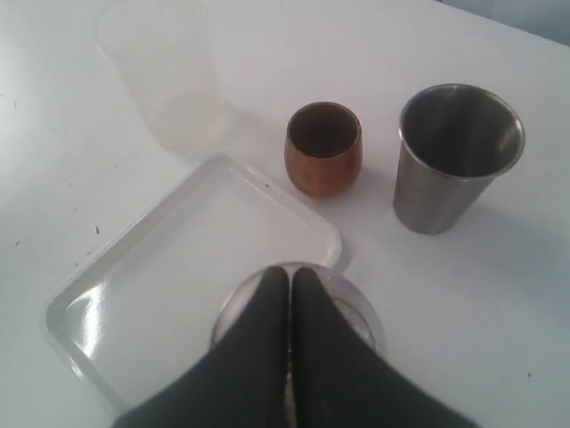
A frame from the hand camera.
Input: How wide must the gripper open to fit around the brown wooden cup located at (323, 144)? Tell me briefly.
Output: I'd put it at 0.067 m.
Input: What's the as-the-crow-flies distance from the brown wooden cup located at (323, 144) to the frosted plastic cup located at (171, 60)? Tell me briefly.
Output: Looks like 0.156 m.
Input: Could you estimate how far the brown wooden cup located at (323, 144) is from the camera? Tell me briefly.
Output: I'd estimate 0.445 m.
